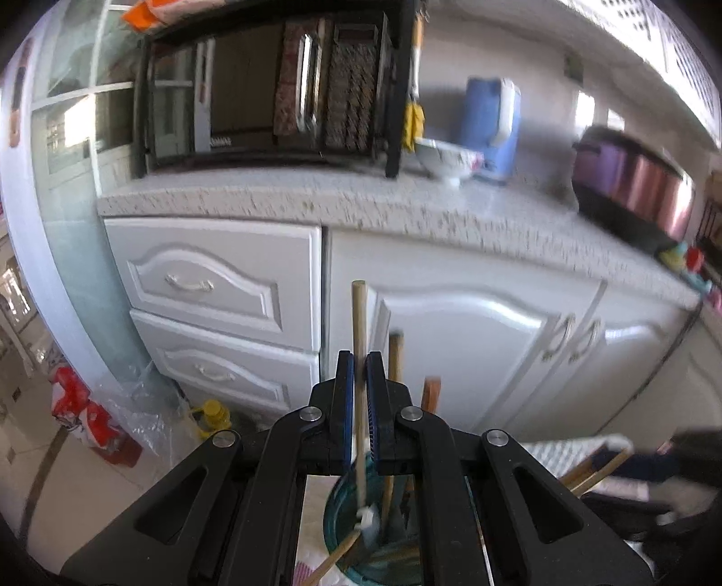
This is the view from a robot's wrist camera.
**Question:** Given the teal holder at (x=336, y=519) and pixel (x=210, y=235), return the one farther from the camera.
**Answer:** pixel (x=210, y=235)

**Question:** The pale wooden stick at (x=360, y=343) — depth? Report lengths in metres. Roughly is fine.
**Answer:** 0.12 meters

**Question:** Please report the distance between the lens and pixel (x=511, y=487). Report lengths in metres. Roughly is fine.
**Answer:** 0.05 meters

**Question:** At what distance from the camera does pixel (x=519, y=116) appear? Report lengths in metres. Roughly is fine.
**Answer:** 0.46 meters

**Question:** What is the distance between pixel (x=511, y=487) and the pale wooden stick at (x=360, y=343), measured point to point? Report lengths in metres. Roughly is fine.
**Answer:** 0.09 meters

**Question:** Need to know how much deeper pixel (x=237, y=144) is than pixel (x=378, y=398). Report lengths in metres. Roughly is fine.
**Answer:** 0.29 meters

